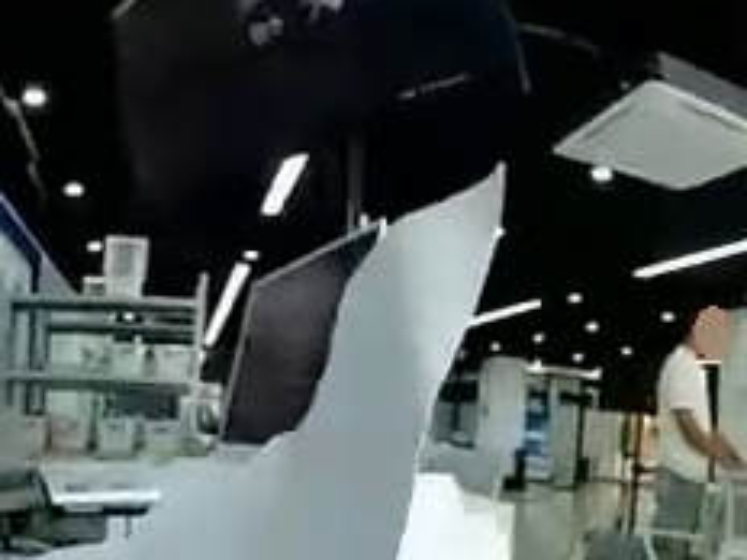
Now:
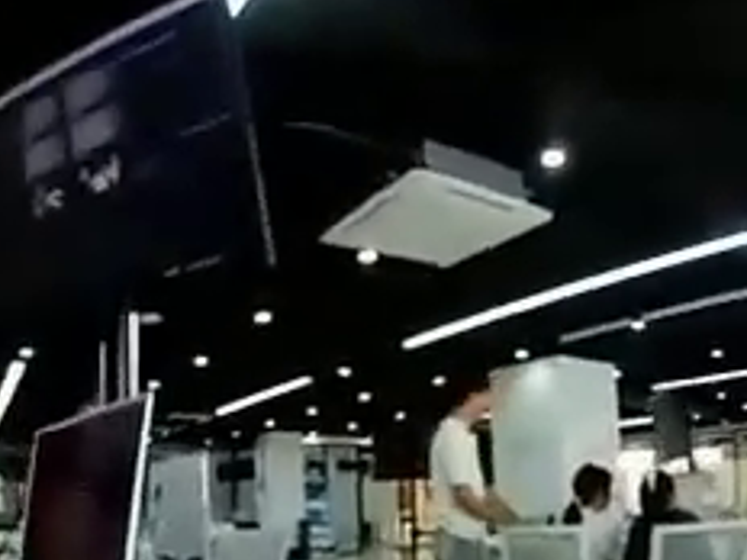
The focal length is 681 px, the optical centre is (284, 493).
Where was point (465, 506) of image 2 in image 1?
[690, 441]
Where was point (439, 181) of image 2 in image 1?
[674, 96]
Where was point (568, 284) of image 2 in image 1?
out of view
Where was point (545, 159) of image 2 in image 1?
out of view
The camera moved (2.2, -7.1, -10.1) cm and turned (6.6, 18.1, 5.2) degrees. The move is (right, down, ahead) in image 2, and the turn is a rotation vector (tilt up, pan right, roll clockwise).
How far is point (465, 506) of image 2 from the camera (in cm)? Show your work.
Same point in image 1: (690, 441)
Lens distortion: too large to triangulate
Depth ≈ 324.7 cm
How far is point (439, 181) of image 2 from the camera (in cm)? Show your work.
Same point in image 1: (674, 96)
Lens distortion: too large to triangulate
Depth ≈ 277.8 cm
